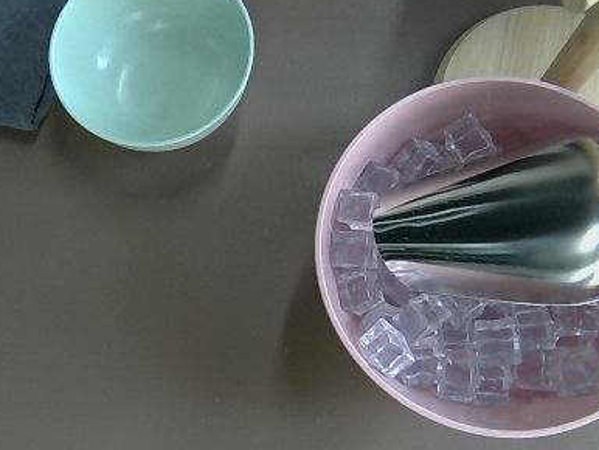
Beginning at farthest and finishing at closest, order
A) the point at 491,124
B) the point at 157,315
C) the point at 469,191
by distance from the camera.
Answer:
the point at 157,315
the point at 491,124
the point at 469,191

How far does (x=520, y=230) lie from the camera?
15.24 inches

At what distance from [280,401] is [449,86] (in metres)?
0.223

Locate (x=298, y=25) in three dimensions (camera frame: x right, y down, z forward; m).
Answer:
(-0.001, -0.146, 0.530)

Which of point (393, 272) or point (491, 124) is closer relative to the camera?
point (393, 272)

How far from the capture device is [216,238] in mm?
492

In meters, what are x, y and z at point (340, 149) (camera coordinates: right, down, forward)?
(0.029, -0.053, 0.507)

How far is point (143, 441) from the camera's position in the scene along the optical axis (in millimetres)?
460

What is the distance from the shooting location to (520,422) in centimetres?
38.9

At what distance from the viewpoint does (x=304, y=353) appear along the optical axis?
0.473 m

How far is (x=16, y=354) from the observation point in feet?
1.557

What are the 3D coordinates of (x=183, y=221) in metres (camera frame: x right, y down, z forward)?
(-0.080, -0.003, 0.496)

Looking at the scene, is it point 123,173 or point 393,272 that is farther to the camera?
point 123,173

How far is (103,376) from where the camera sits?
1.544ft

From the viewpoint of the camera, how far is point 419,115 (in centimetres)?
43.0

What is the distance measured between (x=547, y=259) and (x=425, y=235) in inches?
2.52

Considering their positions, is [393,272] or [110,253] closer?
[393,272]

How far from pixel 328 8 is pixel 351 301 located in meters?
0.232

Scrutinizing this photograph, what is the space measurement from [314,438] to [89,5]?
1.062 feet

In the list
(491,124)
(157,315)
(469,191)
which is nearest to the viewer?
(469,191)

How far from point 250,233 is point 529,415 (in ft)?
0.692

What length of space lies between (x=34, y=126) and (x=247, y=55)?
0.164 metres

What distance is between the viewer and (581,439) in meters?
0.459
